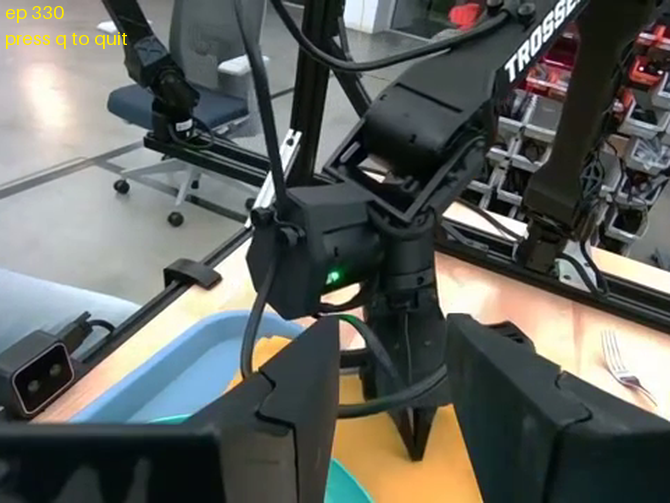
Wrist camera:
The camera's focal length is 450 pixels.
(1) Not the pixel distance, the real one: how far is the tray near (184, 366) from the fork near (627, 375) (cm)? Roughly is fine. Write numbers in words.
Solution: forty-six centimetres
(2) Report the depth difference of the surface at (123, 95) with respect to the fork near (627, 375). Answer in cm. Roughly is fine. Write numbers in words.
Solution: one hundred forty-four centimetres
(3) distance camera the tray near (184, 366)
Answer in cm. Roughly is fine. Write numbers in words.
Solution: forty centimetres
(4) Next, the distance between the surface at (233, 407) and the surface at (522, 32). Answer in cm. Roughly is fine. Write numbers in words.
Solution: thirty centimetres
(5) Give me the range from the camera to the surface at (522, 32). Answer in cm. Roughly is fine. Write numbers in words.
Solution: twenty-eight centimetres
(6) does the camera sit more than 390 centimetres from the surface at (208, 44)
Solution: no
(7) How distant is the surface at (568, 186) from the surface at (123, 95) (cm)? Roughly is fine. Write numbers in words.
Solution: one hundred ninety-two centimetres
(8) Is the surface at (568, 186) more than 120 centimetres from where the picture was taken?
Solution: no
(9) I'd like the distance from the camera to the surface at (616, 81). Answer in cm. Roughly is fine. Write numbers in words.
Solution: forty-three centimetres
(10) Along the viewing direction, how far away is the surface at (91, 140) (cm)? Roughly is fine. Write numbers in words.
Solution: two hundred sixty-seven centimetres
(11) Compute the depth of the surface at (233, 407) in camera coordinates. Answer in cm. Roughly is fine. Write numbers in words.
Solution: six centimetres
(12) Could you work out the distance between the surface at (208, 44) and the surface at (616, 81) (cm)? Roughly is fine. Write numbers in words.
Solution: one hundred ninety-five centimetres
